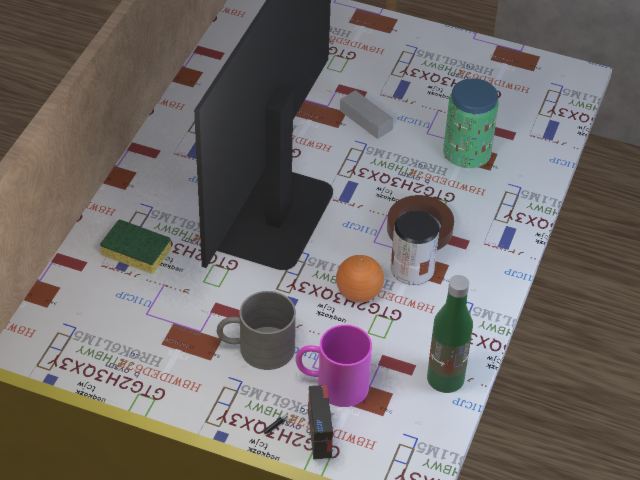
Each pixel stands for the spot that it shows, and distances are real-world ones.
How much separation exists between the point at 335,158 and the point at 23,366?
694mm

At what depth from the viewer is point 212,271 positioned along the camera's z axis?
256.5 centimetres

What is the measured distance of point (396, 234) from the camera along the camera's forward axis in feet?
8.175

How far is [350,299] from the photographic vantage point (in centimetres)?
250.1

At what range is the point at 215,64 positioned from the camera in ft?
9.585

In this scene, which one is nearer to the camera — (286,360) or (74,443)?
(74,443)

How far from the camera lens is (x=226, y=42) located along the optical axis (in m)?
2.966

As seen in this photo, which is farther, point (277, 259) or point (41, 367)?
point (277, 259)

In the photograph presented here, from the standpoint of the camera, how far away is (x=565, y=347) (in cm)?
336.0

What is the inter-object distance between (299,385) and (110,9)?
6.477 feet

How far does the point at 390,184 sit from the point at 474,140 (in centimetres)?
16.8

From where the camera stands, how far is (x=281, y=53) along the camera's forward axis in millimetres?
2429

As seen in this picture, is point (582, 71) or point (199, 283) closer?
point (199, 283)

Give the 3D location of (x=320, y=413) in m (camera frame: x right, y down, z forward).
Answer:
(0.001, 0.260, 2.287)

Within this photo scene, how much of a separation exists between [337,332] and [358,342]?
38mm

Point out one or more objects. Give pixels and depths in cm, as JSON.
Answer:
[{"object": "bottle", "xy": [451, 339], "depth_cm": 230.7}, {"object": "monitor", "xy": [261, 138], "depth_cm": 245.9}]

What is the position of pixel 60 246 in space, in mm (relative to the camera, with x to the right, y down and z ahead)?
(-441, 11, 2595)

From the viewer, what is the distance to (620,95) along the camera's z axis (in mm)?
3704
